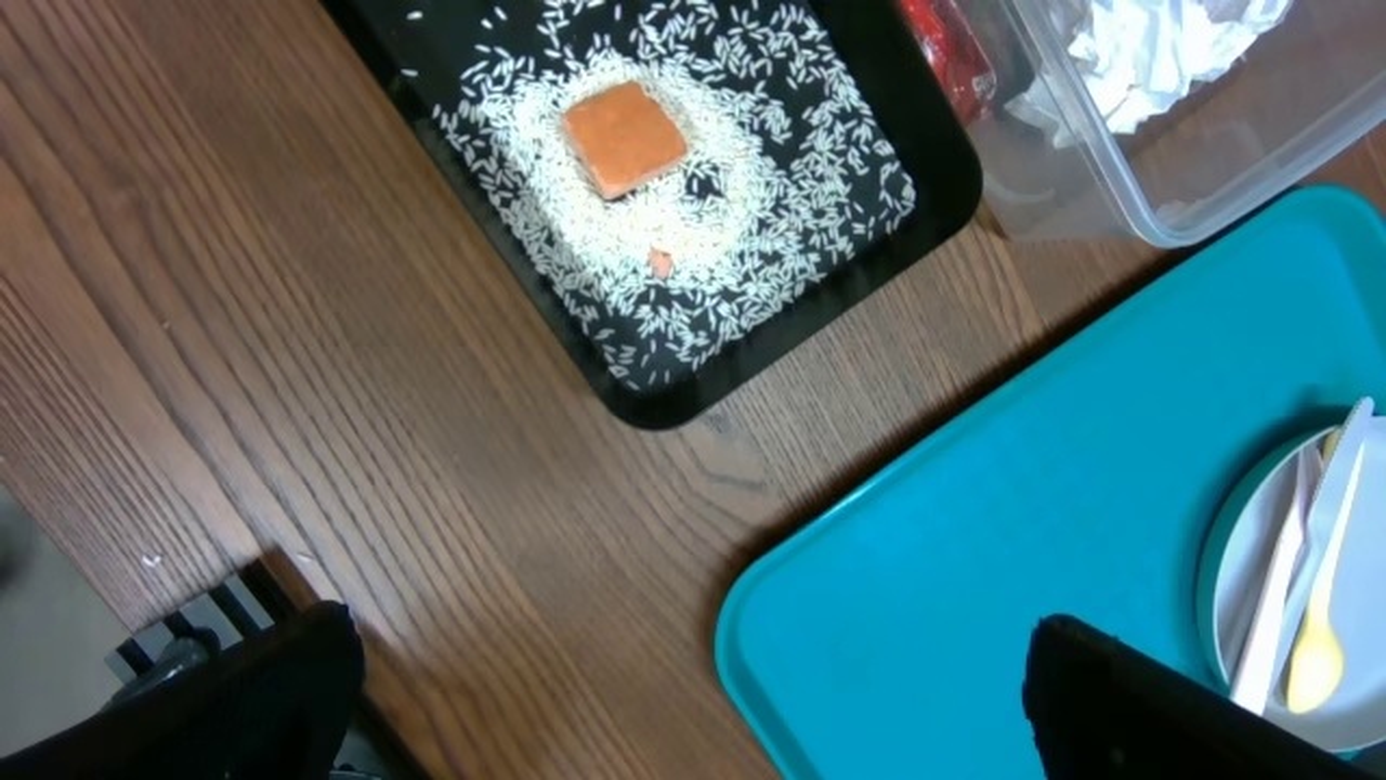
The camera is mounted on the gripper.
Input: Judging from the image, how far is the orange cube at pixel column 629, row 133 from the black tray at pixel column 639, row 391?
Output: It's about 109 millimetres.
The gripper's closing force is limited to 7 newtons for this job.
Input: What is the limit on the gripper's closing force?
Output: The closing force is limited to 7 newtons.
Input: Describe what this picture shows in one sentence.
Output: A wooden table seen from above holds a black tray with scattered white grains and an orange block, a clear plastic container with crumpled white material inside, and a blue tray with a dish of plastic cutlery.
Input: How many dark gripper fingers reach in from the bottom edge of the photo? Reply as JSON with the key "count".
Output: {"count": 2}
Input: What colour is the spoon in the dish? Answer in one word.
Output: Yellow
